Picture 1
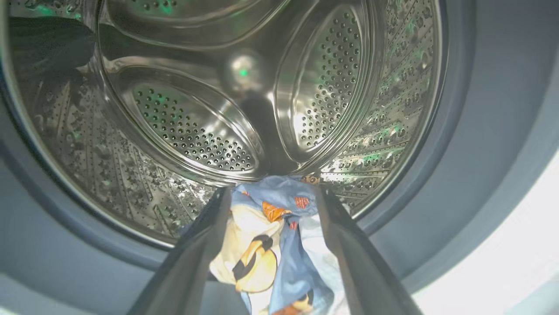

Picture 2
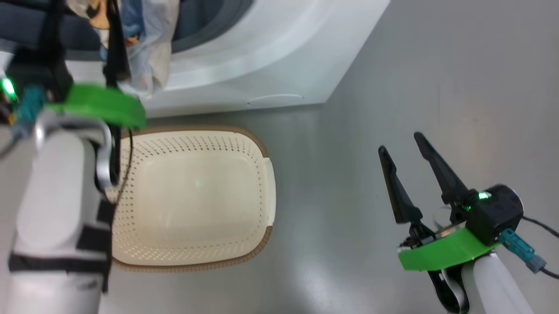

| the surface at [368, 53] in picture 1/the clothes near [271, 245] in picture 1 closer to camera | the clothes near [271, 245] in picture 1 |
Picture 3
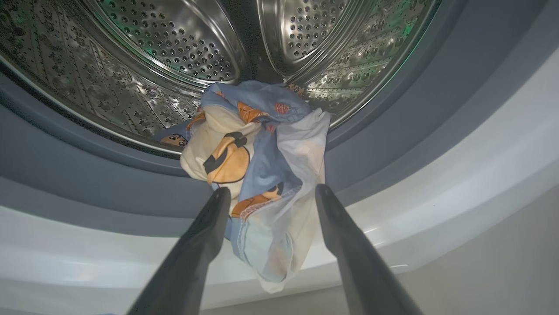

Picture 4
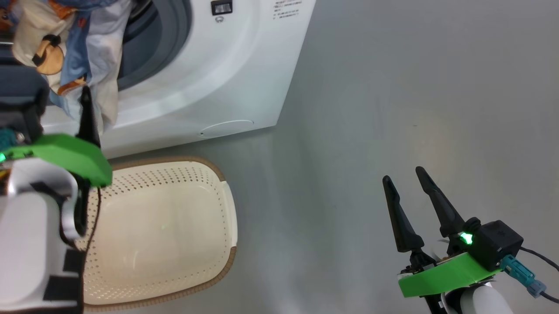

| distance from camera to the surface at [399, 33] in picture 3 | 12 inches |
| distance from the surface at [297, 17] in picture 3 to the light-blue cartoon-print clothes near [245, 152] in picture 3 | 14 inches |
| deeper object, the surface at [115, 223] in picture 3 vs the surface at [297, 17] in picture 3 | the surface at [297, 17] in picture 3 |
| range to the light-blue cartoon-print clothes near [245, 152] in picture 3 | 7 inches |
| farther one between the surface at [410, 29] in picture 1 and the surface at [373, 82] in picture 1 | the surface at [373, 82] in picture 1 |
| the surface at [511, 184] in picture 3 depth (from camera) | 6 inches |
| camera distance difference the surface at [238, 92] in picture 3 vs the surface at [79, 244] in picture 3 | 4 inches |
